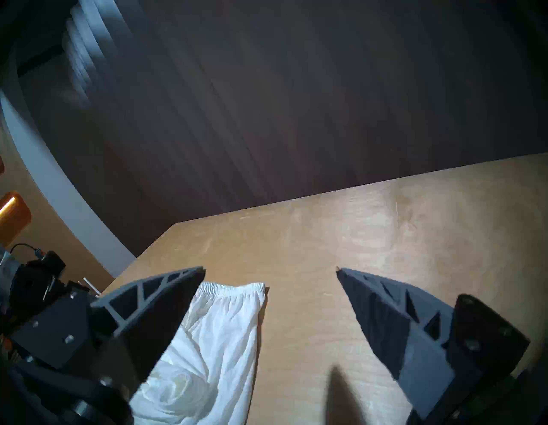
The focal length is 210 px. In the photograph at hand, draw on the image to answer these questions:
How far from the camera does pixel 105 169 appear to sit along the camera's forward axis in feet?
6.313

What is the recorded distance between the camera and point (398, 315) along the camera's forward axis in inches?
2.53

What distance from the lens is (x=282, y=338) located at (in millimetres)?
208

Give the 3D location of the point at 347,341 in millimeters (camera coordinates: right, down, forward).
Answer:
(68, 116, 173)

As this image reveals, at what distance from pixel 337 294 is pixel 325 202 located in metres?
0.197

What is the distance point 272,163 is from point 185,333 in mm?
969

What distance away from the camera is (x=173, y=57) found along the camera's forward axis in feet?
3.233

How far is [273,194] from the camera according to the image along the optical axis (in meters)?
1.267

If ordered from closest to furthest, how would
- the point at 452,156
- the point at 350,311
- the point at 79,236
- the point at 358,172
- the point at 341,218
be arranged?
the point at 350,311 < the point at 341,218 < the point at 452,156 < the point at 358,172 < the point at 79,236

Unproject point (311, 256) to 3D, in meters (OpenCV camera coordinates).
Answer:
(0.056, 0.064, 0.287)

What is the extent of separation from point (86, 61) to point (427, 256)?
243.2cm

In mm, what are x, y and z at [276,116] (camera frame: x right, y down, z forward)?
(24, -439, 949)

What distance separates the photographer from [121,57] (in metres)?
1.130

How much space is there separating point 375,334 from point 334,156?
37.18 inches

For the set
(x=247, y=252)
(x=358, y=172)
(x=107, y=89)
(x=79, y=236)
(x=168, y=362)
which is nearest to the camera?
(x=168, y=362)

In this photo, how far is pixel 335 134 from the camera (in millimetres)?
871

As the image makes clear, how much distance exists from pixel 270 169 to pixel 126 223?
1.801 meters

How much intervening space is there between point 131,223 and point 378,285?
2520 mm

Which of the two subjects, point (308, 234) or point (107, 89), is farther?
point (107, 89)

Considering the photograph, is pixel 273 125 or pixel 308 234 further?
pixel 273 125

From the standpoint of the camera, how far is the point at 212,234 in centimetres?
54.1

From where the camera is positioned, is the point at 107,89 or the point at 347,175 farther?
the point at 107,89

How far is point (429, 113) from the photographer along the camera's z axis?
2.106ft
